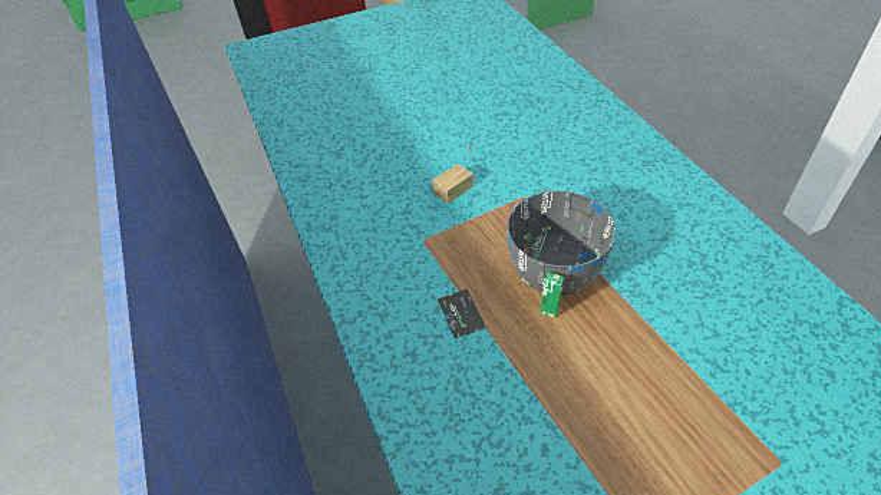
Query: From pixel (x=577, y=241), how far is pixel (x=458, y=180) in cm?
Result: 25 cm
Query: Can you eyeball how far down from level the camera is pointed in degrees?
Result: 47 degrees
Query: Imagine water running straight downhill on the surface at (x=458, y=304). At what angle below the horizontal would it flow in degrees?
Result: 0 degrees
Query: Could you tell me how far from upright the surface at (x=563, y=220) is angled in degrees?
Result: 13 degrees
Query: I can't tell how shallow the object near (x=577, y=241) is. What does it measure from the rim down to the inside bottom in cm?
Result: 9 cm
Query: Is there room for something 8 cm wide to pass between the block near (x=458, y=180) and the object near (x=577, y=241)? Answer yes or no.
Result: yes
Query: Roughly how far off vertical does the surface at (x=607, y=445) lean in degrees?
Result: 90 degrees
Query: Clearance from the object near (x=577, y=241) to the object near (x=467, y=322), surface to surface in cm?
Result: 9 cm
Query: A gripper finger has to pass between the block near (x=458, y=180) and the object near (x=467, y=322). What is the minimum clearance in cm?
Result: 21 cm
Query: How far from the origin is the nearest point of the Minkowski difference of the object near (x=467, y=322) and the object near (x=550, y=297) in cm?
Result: 9 cm
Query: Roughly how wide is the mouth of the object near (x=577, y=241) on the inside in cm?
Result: 17 cm
